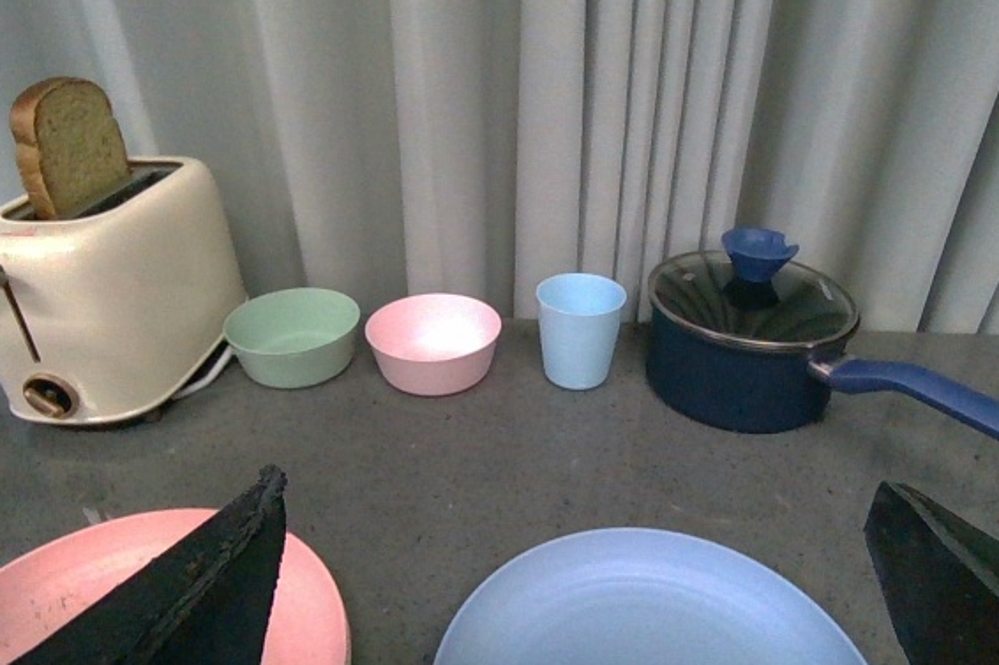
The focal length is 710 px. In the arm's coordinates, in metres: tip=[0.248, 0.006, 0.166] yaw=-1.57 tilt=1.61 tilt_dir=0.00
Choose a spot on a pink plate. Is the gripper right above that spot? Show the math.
Pink plate: at (311, 635)
Where the gripper would land: below the picture
Error right in the picture ≈ -0.121 m
Error up in the picture ≈ 0.176 m
Picture right, in the arm's axes = (cos(yaw), sin(yaw)) = (cos(-1.57), sin(-1.57)) = (0.001, -1.000)
Picture up, in the arm's axes = (-sin(yaw), cos(yaw)) = (1.000, 0.001)
Move = error right × picture right + error up × picture up = -0.121 × (0.001, -1.000) + 0.176 × (1.000, 0.001) = (0.176, 0.121) m
New position = tip + move = (0.248, 0.006) + (0.176, 0.121) = (0.424, 0.127) m
Distance to move = √(0.176² + 0.121²) = 0.214 m
Lined up (within 0.02 m)? 0.214 ≥ 0.02, so no
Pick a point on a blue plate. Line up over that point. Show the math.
Blue plate: at (655, 655)
Where the gripper would land: below the picture
Error right in the picture ≈ 0.062 m
Error up in the picture ≈ 0.179 m
Picture right, in the arm's axes = (cos(yaw), sin(yaw)) = (cos(-1.57), sin(-1.57)) = (0.001, -1.000)
Picture up, in the arm's axes = (-sin(yaw), cos(yaw)) = (1.000, 0.001)
Move = error right × picture right + error up × picture up = 0.062 × (0.001, -1.000) + 0.179 × (1.000, 0.001) = (0.179, -0.062) m
New position = tip + move = (0.248, 0.006) + (0.179, -0.062) = (0.427, -0.056) m
Distance to move = √(0.179² + (-0.062)²) = 0.189 m
Lined up before the move (within 0.02 m)? 0.189 ≥ 0.02, so no
